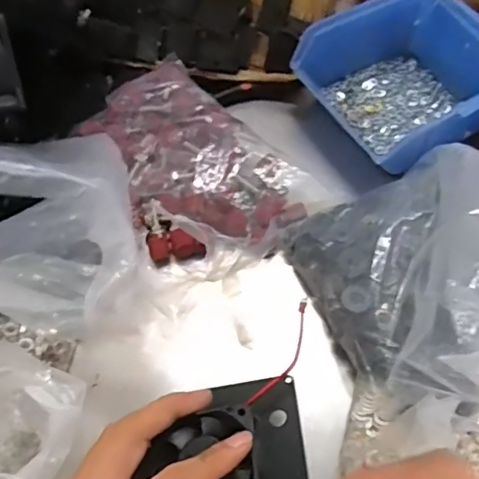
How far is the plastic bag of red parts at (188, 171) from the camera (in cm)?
40.5
